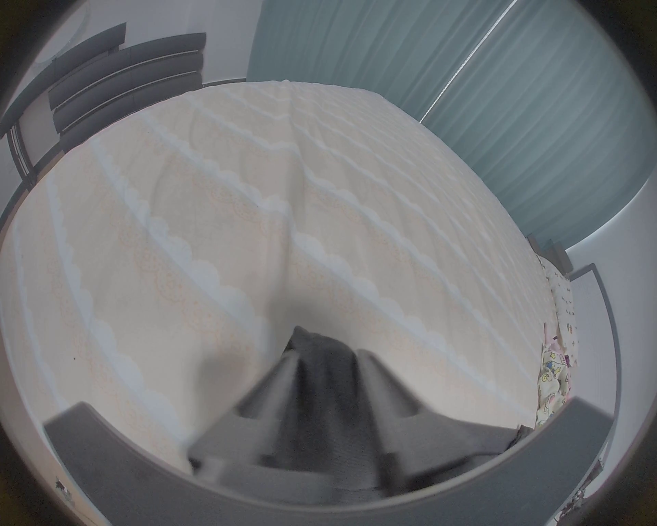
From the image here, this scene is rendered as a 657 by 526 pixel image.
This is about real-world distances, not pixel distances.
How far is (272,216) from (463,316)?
232 millimetres

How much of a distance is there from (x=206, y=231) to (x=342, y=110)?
1.390 ft

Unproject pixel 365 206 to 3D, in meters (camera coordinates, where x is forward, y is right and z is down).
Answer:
(0.186, 0.041, -0.061)

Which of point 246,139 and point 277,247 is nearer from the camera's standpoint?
point 277,247

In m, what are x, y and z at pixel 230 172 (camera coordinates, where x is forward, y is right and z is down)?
(0.145, -0.092, -0.086)

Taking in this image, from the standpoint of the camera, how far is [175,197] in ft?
0.372

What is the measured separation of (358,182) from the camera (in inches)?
7.97

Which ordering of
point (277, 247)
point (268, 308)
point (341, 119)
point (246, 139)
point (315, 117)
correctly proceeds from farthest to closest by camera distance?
1. point (341, 119)
2. point (315, 117)
3. point (246, 139)
4. point (277, 247)
5. point (268, 308)

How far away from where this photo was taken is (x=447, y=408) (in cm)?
11.7

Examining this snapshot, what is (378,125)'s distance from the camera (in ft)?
1.222

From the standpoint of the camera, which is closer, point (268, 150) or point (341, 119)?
point (268, 150)

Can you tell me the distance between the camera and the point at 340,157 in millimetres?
219

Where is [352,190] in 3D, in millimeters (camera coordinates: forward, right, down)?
(190, 27, -81)

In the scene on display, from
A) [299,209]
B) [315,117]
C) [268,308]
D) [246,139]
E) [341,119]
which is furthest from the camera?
[341,119]

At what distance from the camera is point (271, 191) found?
0.147 meters

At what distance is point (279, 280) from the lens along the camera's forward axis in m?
0.115

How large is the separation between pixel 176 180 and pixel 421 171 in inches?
15.57

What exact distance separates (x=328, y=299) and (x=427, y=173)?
1.195 feet

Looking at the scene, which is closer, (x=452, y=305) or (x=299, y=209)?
(x=299, y=209)

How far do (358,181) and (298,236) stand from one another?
12.0 centimetres

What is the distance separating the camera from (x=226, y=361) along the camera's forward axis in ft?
0.275

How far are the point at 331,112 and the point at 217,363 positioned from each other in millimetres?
444

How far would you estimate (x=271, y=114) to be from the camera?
220 mm
